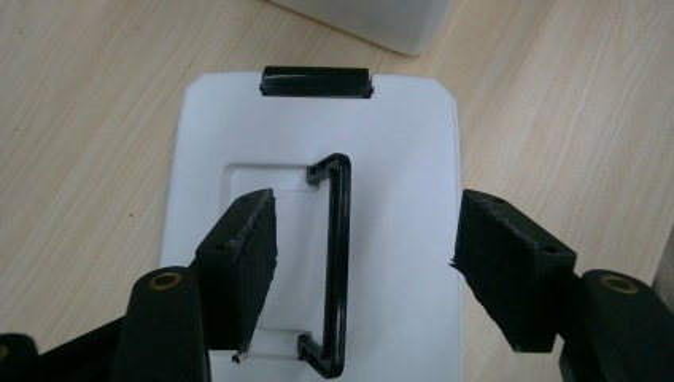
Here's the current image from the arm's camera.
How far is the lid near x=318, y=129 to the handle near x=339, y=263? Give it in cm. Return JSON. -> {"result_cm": 8.9}
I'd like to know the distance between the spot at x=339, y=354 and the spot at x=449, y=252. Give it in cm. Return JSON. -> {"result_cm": 8.4}
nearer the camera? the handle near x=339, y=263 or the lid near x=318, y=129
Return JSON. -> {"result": "handle"}
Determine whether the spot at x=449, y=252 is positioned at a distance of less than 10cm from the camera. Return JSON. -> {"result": false}
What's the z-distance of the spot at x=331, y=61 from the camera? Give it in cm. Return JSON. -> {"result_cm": 24.7}
